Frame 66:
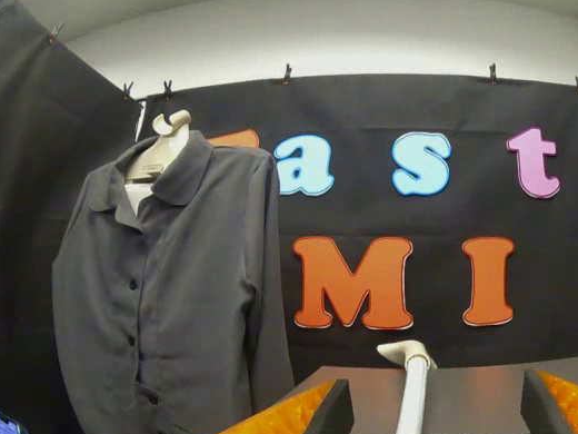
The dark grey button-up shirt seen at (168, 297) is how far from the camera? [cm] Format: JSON {"result_cm": 52.9}
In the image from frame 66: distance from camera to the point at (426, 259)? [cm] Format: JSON {"result_cm": 111.5}
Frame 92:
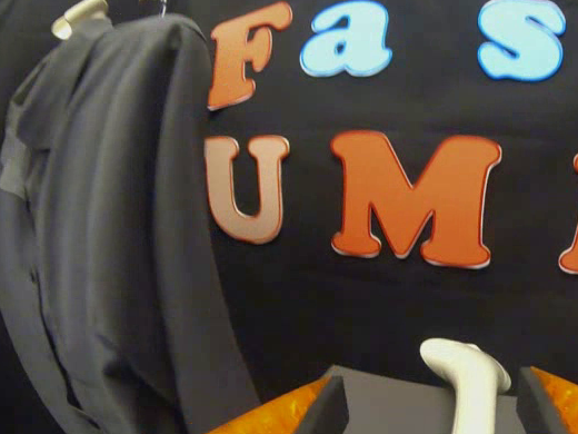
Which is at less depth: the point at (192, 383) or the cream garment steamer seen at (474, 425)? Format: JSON {"result": "cream garment steamer seen at (474, 425)"}
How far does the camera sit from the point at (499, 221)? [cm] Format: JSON {"result_cm": 72.8}
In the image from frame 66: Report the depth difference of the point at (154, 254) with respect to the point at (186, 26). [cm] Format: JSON {"result_cm": -203.3}
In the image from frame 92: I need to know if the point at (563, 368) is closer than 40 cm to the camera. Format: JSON {"result": false}
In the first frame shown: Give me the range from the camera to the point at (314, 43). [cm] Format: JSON {"result_cm": 222.0}
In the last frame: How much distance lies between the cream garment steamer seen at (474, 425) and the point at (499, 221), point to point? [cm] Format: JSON {"result_cm": 65.9}
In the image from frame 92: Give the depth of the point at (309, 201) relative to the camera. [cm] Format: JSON {"result_cm": 98.3}
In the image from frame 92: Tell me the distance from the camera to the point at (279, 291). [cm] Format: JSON {"result_cm": 109.0}
